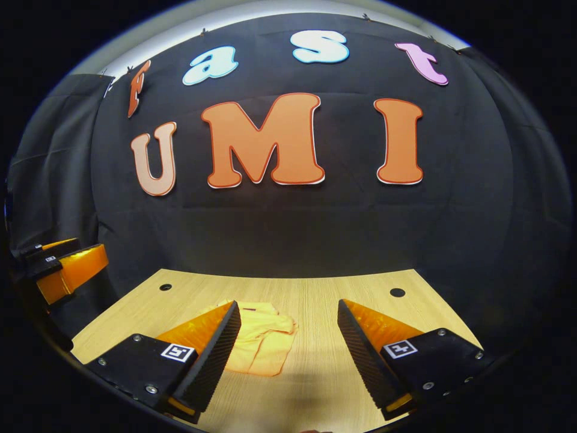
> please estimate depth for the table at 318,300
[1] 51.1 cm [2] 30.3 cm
1
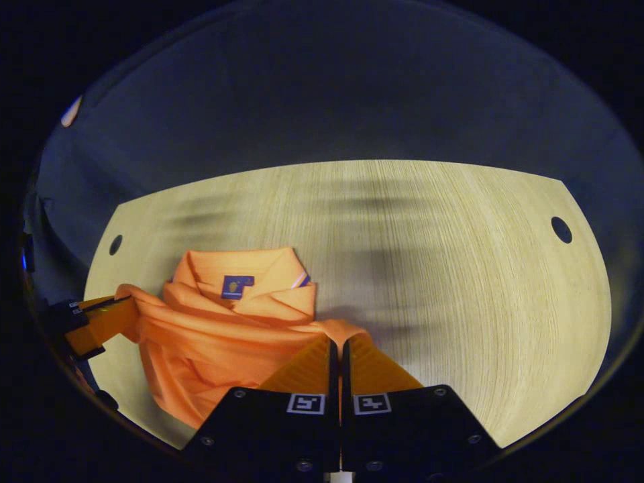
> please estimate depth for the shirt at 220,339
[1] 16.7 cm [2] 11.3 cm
1
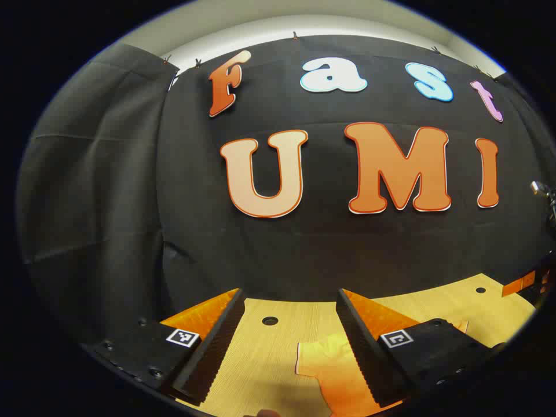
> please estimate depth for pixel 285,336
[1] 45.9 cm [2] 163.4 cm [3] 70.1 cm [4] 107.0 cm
1
